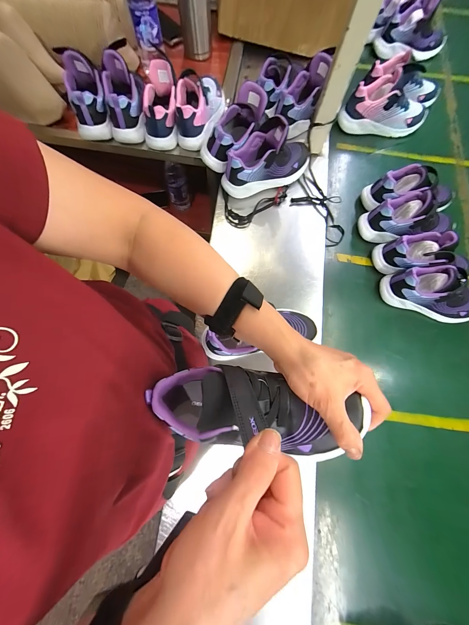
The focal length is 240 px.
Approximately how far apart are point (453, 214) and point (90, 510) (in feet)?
3.015

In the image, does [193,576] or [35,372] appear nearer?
[193,576]

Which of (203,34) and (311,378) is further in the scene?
(203,34)

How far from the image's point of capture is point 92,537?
19.4 cm

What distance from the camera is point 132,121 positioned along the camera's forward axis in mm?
552

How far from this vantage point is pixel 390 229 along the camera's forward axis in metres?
0.563

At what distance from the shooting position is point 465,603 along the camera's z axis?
16.62 inches

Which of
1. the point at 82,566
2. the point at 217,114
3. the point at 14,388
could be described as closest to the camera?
the point at 14,388

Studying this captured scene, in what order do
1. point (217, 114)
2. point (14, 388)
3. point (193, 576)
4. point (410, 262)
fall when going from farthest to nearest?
point (217, 114), point (410, 262), point (14, 388), point (193, 576)

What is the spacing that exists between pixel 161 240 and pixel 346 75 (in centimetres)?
53.7

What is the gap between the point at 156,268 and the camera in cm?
24.4

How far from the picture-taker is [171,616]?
113 mm

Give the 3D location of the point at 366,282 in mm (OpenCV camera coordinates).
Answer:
(318, -72, 580)

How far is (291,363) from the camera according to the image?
0.730 feet

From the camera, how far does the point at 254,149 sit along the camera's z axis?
556mm

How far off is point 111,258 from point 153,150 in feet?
1.589

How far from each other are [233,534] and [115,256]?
24.0cm

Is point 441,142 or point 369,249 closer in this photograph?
point 369,249

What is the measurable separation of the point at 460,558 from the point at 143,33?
1.311 meters

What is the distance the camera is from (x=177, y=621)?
111 mm

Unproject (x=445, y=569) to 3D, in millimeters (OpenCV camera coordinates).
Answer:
(390, 475, 444)

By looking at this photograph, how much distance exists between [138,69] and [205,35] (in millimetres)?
238

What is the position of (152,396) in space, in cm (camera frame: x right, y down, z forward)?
(-8.5, 8.7, 24.8)
